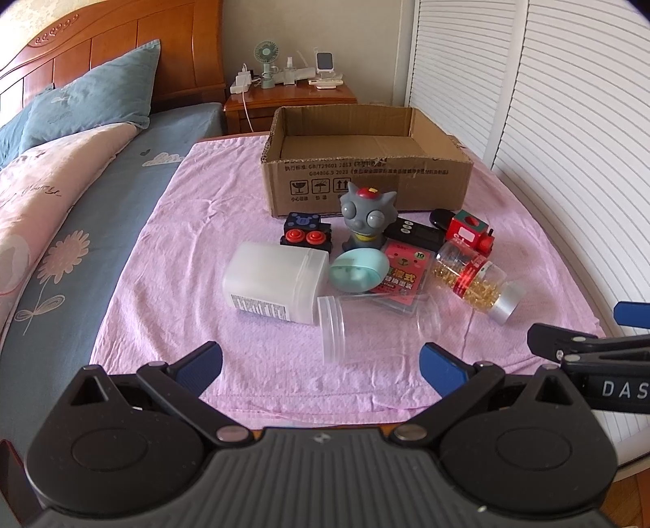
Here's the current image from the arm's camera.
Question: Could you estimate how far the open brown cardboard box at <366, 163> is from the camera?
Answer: About 31.1 centimetres.

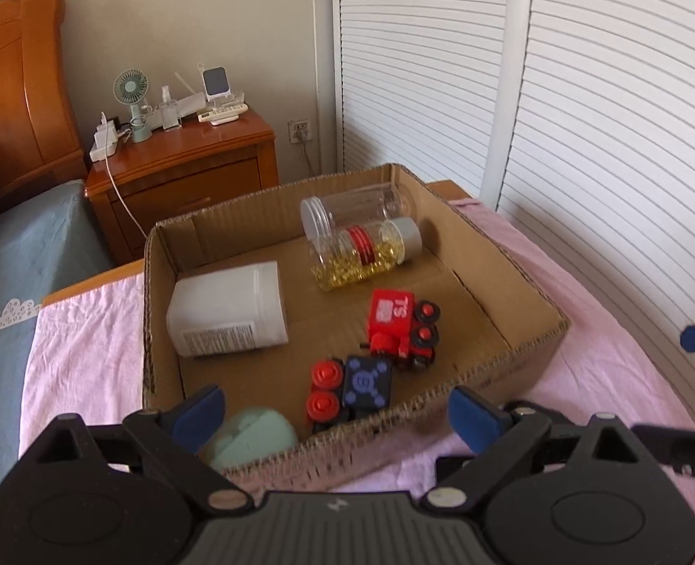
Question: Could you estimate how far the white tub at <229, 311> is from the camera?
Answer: About 24.2 centimetres.

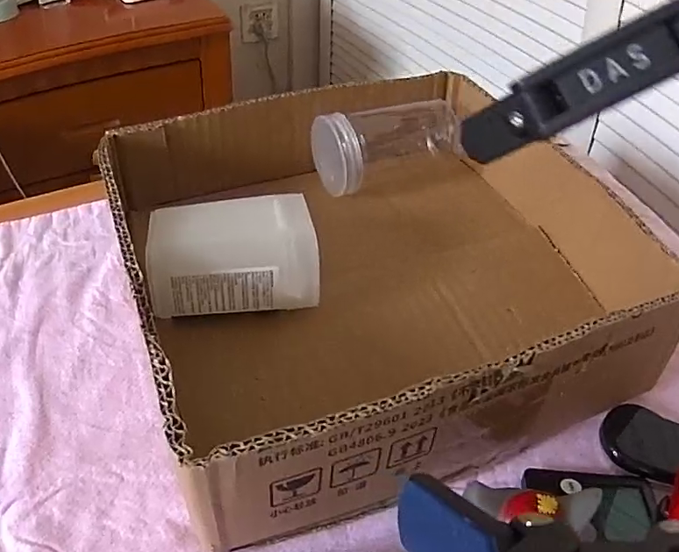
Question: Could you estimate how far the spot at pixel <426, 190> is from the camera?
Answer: About 43.3 centimetres.

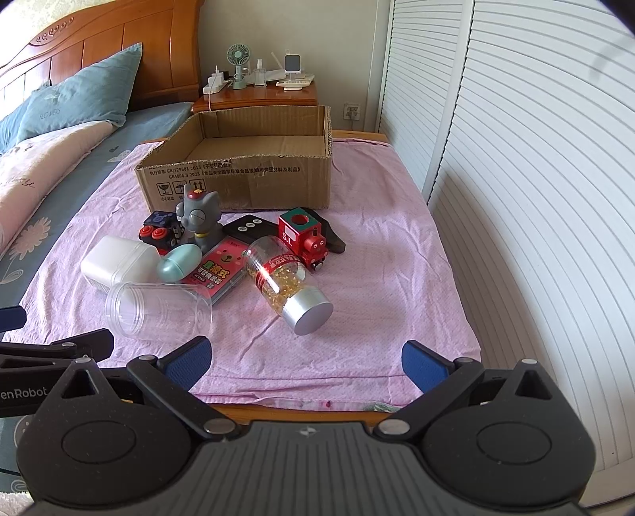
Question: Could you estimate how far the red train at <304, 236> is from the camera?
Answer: About 27.8 centimetres.

